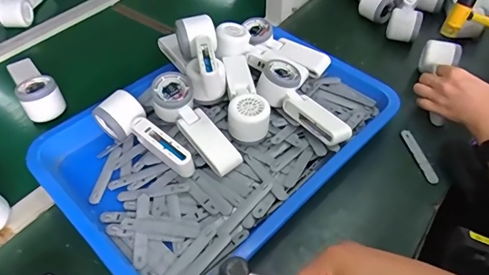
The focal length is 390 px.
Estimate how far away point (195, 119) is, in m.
0.520
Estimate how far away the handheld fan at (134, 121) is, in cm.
53.1
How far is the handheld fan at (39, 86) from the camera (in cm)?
62.6
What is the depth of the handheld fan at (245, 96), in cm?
57.8
